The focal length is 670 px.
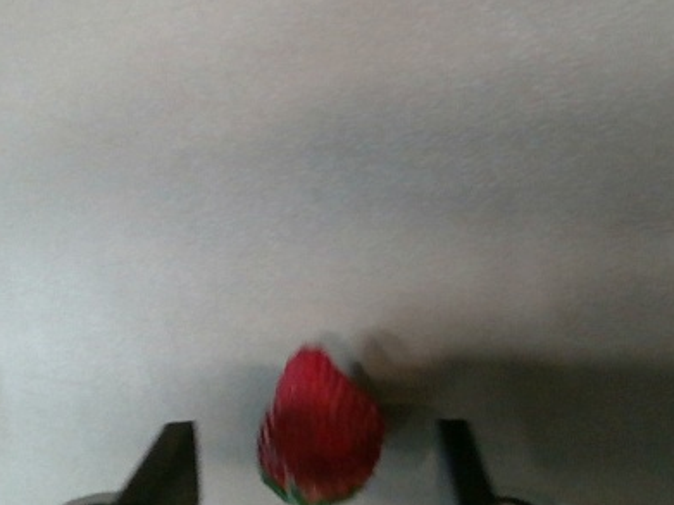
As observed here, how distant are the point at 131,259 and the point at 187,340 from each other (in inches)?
1.31

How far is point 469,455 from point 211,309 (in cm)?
9.6

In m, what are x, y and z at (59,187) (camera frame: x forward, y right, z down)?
(0.239, -0.099, -0.024)

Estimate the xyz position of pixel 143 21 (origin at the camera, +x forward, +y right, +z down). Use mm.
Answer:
(186, -54, -65)

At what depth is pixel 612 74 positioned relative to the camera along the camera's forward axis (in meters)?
0.116

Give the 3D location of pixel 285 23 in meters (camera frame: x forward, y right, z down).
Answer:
(0.157, -0.012, -0.055)

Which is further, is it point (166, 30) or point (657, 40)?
point (166, 30)

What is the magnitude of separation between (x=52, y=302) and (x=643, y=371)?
220 millimetres

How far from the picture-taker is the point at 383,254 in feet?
0.524

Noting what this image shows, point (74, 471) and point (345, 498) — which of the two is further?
point (74, 471)

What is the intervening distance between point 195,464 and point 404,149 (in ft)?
0.292

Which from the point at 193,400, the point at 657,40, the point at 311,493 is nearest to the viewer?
the point at 657,40

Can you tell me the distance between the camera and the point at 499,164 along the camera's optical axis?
0.135 meters

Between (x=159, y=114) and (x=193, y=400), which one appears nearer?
(x=159, y=114)

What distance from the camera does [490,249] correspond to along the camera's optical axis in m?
0.142

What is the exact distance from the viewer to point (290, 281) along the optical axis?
7.16 inches

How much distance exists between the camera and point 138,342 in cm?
23.7

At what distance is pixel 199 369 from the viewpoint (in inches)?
8.65

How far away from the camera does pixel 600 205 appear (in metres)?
0.125

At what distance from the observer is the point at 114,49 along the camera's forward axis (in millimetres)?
197

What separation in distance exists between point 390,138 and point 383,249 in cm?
2.7

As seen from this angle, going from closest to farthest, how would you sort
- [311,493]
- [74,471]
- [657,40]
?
1. [657,40]
2. [311,493]
3. [74,471]

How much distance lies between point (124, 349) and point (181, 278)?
0.168 ft
